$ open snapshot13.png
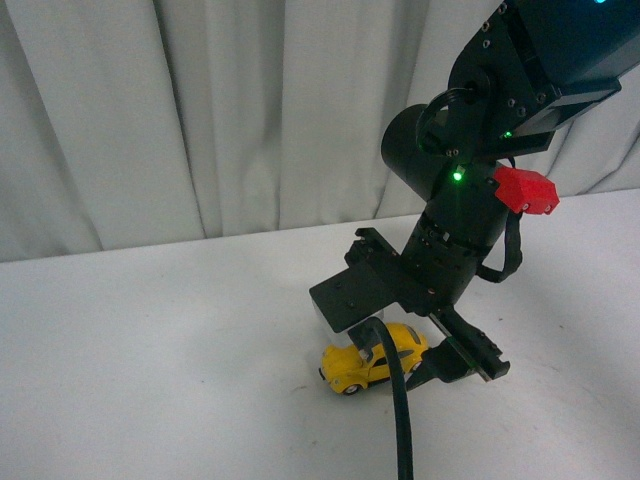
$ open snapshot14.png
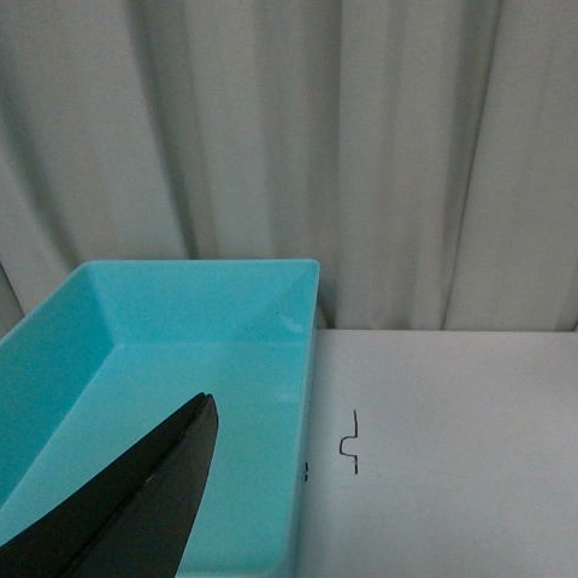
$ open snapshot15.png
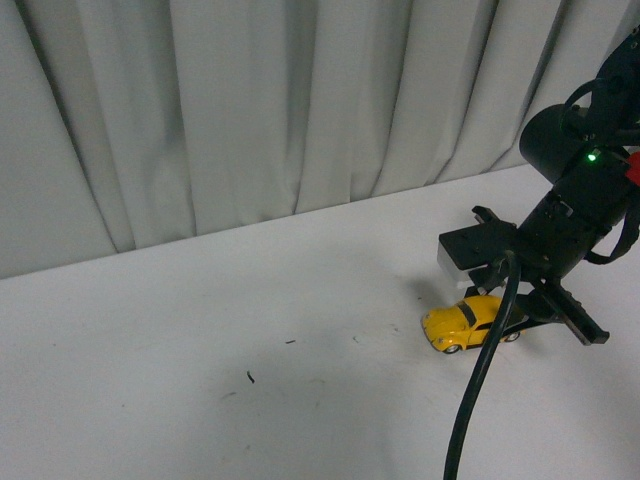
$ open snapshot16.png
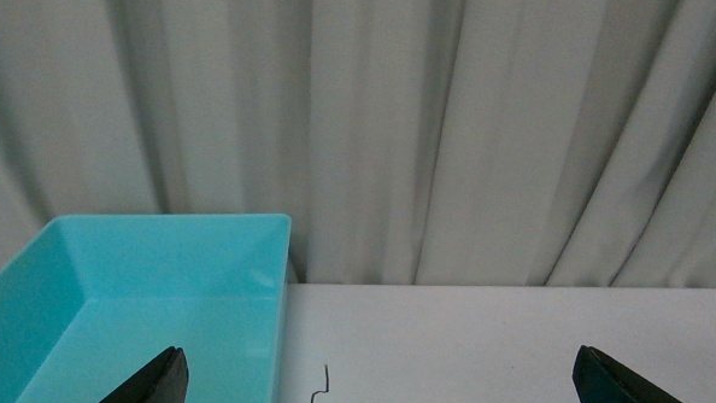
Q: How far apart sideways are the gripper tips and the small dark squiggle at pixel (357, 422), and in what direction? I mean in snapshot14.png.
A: 0.4 inches to the left.
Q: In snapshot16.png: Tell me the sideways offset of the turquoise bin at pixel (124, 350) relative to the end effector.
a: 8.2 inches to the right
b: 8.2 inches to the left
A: b: 8.2 inches to the left
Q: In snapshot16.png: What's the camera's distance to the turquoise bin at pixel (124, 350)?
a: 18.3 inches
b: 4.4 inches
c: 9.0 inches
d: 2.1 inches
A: a: 18.3 inches
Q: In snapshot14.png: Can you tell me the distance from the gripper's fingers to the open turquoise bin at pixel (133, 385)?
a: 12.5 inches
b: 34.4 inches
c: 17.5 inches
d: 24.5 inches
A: c: 17.5 inches
